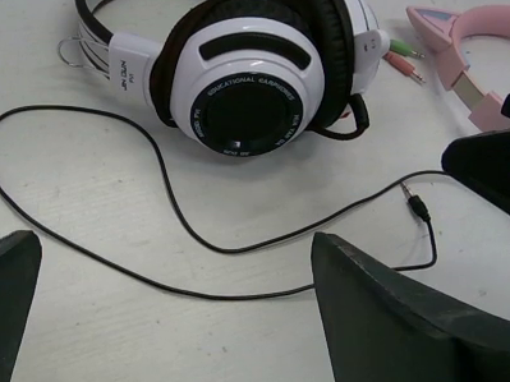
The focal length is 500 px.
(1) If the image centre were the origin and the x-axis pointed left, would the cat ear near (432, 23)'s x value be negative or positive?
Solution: Negative.
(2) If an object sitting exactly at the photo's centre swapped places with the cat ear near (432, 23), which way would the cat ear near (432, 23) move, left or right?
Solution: Left.
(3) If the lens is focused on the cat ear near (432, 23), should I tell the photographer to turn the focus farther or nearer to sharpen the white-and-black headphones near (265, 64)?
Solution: Nearer.
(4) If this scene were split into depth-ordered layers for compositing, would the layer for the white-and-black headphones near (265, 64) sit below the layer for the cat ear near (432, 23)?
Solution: No.
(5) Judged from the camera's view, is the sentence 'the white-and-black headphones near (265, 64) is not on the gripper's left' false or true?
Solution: True.
